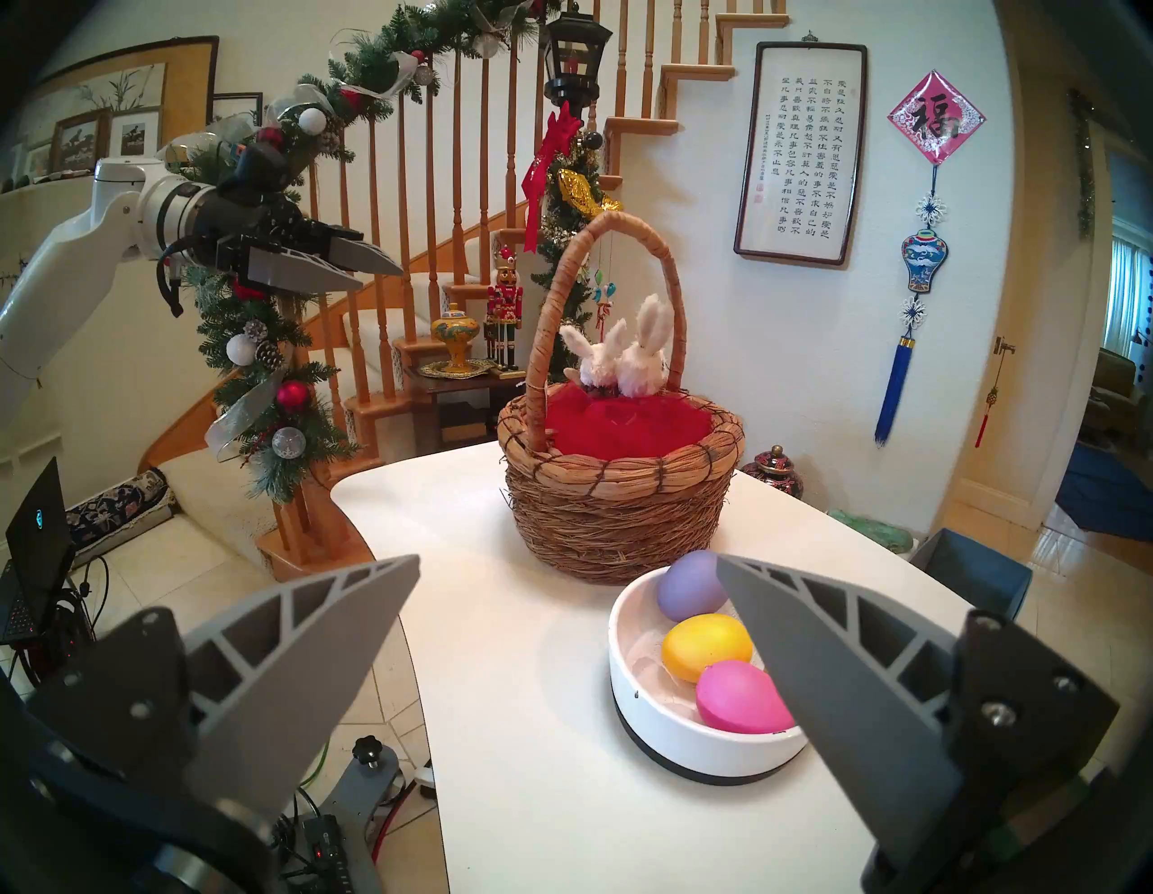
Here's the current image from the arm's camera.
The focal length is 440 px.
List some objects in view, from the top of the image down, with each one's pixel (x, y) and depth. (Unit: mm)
1. black lantern: [577, 43], 1119 mm
2. framed calligraphy scroll: [803, 158], 1224 mm
3. christmas garland: [561, 220], 1311 mm
4. blue tassel hanging ornament: [923, 252], 1096 mm
5. red nutcracker figurine: [504, 316], 1273 mm
6. christmas garland: [242, 328], 853 mm
7. white bunny plush: [597, 369], 467 mm
8. white bunny plush: [641, 371], 451 mm
9. brown wicker basket: [591, 519], 330 mm
10. purple egg: [690, 587], 273 mm
11. yellow egg: [697, 642], 250 mm
12. pink egg: [733, 695], 211 mm
13. white round bowl: [657, 709], 205 mm

